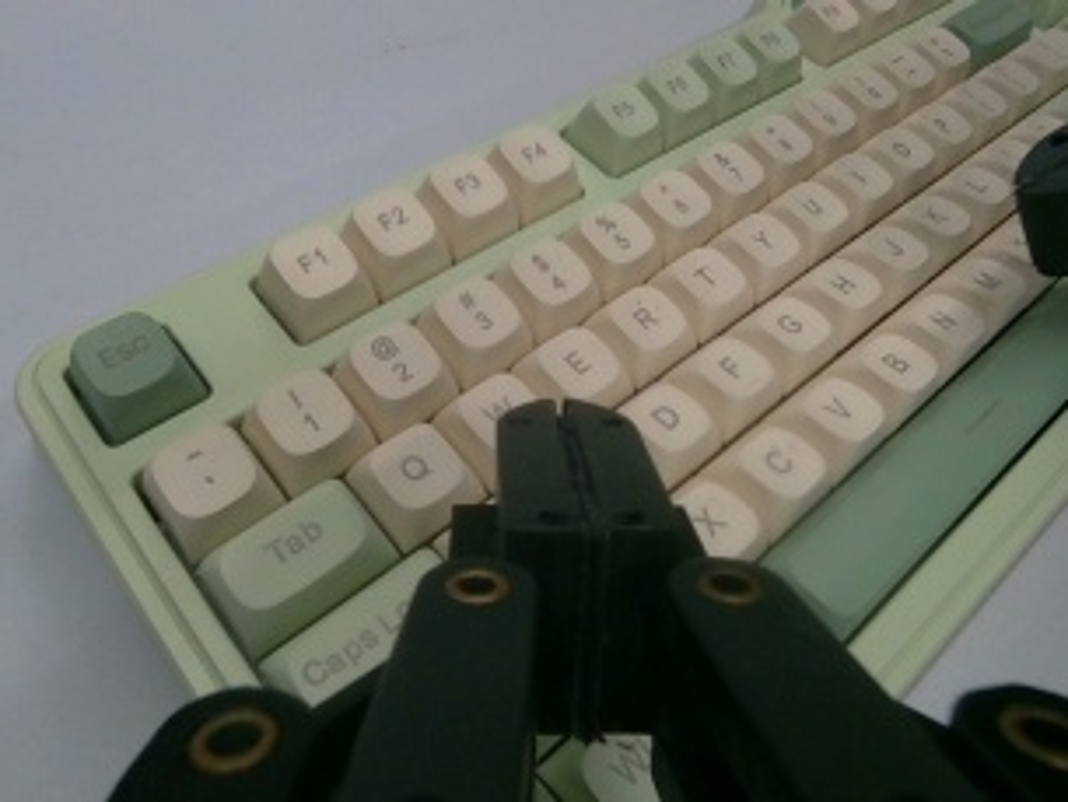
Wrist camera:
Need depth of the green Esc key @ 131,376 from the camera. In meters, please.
0.128
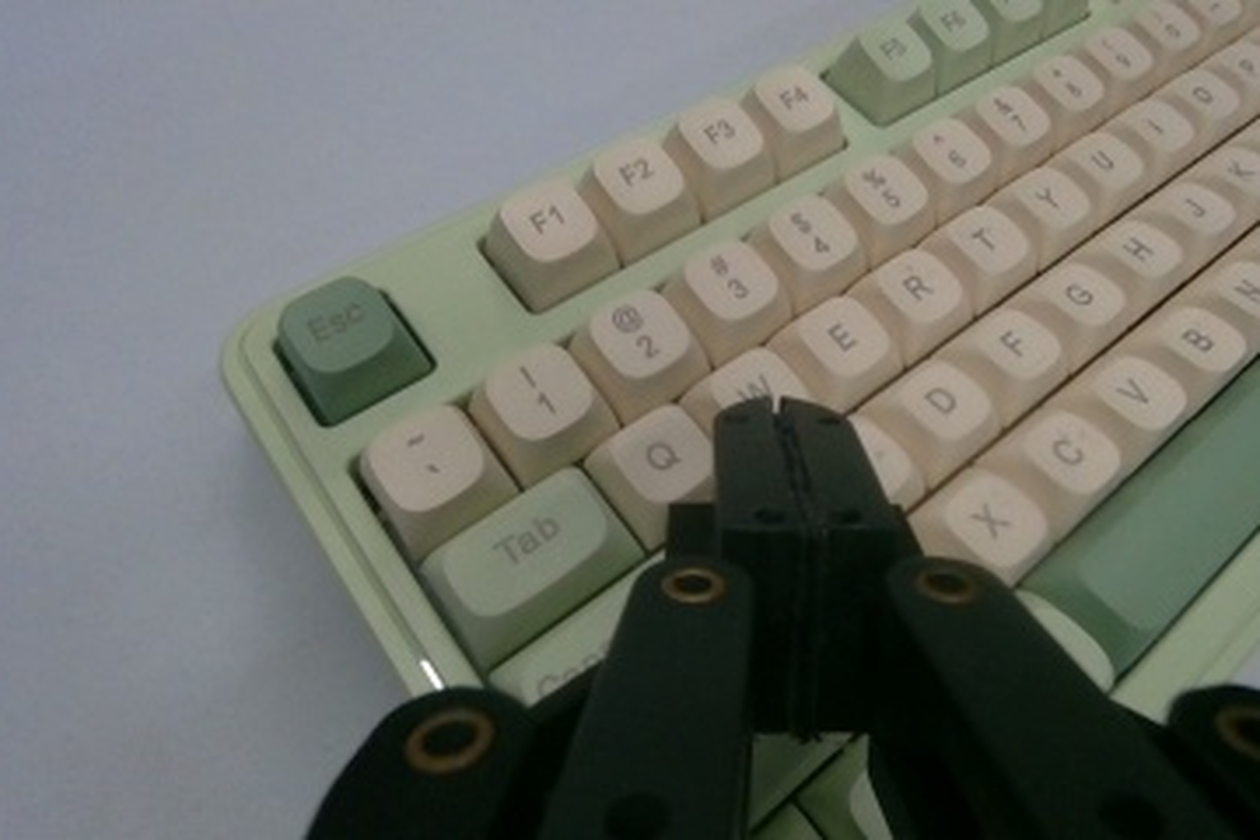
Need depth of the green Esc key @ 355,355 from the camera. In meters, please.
0.115
